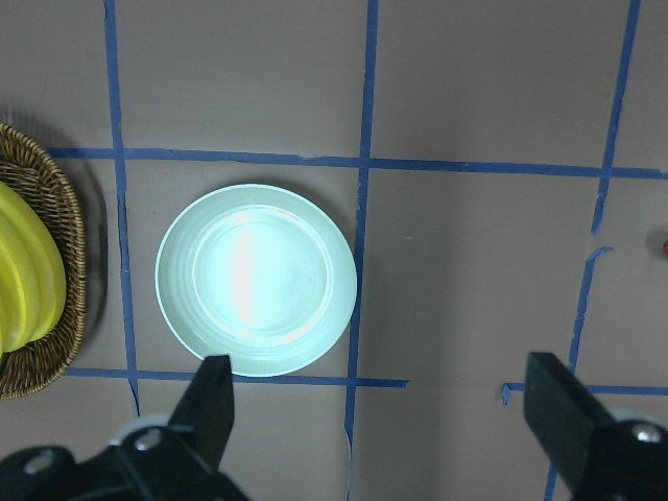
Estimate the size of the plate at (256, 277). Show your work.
True size ≈ 19.6 cm
Edge pixels: (156, 280), (356, 280)
Apparent size = 356 − 156 = 200 px
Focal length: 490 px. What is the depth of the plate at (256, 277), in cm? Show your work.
Distance from the camera = focal length × true size / apparent size = 490 × 19.6 / 200 = 48.0 cm
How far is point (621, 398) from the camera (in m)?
0.54
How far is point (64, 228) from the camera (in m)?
0.47
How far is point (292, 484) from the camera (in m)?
0.56
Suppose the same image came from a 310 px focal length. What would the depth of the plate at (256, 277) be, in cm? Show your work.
Distance from the camera = focal length × true size / apparent size = 310 × 19.6 / 200 = 30.4 cm
